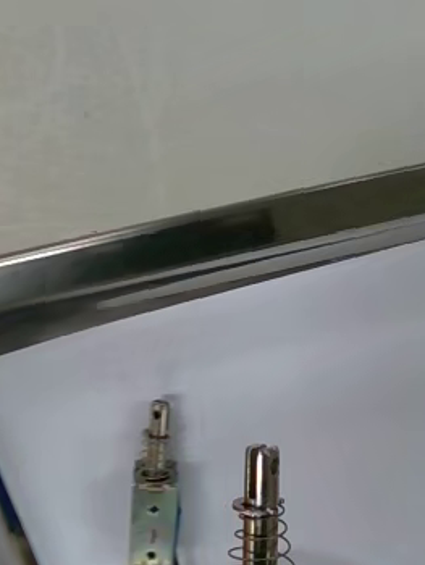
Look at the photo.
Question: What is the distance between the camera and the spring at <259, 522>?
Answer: Looks like 10.3 centimetres.

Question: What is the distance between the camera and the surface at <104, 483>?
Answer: Looks like 19.2 centimetres.

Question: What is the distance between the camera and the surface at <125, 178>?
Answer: Looks like 17.8 centimetres.

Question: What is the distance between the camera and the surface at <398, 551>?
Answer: Looks like 20.6 centimetres.

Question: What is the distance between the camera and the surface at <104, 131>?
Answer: Looks like 17.5 centimetres.

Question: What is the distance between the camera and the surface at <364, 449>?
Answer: Looks like 19.7 centimetres.

